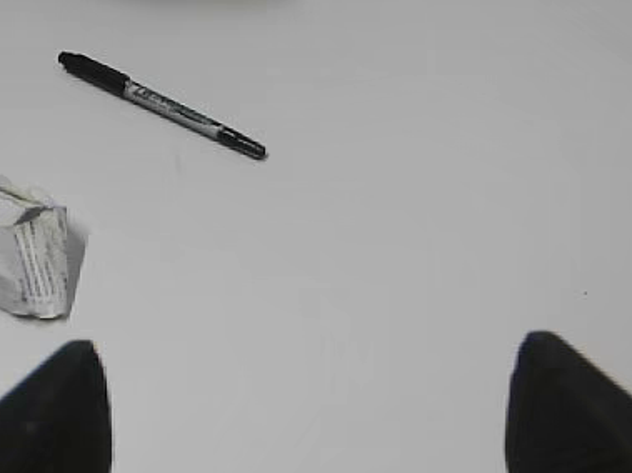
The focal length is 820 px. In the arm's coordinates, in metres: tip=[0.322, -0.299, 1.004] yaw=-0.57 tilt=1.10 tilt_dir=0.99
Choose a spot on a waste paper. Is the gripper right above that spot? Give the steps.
Waste paper: at (27, 263)
Spot straight below the gripper: below the image
Offset right in the image ≈ -0.123 m
Offset up in the image ≈ 0.172 m
Image right, in the arm's axes = (cos(yaw), sin(yaw)) = (cos(-0.57), sin(-0.57)) = (0.842, -0.540)
Image up, in the arm's axes = (-sin(yaw), cos(yaw)) = (0.540, 0.842)
Move = offset right × image right + offset up × image up = -0.123 × (0.842, -0.540) + 0.172 × (0.540, 0.842) = (-0.011, 0.211) m
Target = tip + move = (0.322, -0.299) + (-0.011, 0.211) = (0.311, -0.088) m
Distance to move = √((-0.011)² + 0.211²) = 0.211 m
Lined up (within 0.02 m)? 0.211 ≥ 0.02, so no
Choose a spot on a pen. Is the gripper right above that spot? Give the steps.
Pen: at (162, 105)
Spot straight below the gripper: below the image
Offset right in the image ≈ -0.073 m
Offset up in the image ≈ 0.288 m
Image right, in the arm's axes = (cos(yaw), sin(yaw)) = (cos(-0.57), sin(-0.57)) = (0.842, -0.540)
Image up, in the arm's axes = (-sin(yaw), cos(yaw)) = (0.540, 0.842)
Move = offset right × image right + offset up × image up = -0.073 × (0.842, -0.540) + 0.288 × (0.540, 0.842) = (0.094, 0.282) m
Target = tip + move = (0.322, -0.299) + (0.094, 0.282) = (0.416, -0.017) m
Distance to move = √(0.094² + 0.282²) = 0.297 m
Lined up (within 0.02 m)? 0.297 ≥ 0.02, so no
